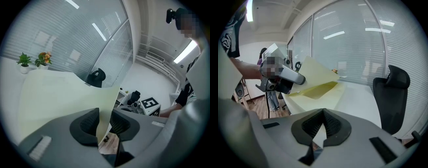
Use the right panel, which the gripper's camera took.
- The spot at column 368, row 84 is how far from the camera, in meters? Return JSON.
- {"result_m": 0.434}
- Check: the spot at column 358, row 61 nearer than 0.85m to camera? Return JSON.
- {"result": true}
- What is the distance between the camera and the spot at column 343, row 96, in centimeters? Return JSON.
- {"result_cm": 28.8}
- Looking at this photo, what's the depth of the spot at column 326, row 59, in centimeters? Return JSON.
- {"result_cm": 70.0}
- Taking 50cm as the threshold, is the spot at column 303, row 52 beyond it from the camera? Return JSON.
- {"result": true}
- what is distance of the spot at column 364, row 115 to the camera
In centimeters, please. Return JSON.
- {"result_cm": 14.2}
